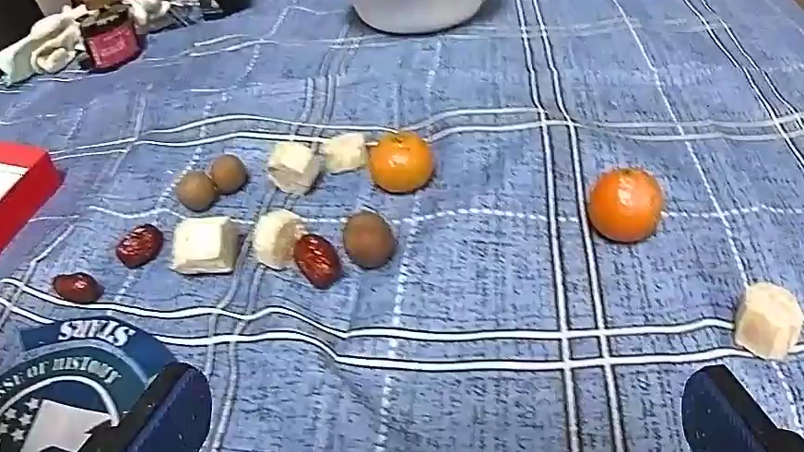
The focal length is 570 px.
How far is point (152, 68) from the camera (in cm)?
46.1
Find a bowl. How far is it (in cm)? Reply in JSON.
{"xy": [436, 4], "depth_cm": 42.7}
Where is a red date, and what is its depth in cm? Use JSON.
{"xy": [318, 262], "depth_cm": 24.8}
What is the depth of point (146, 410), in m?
0.078
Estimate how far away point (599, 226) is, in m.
0.255
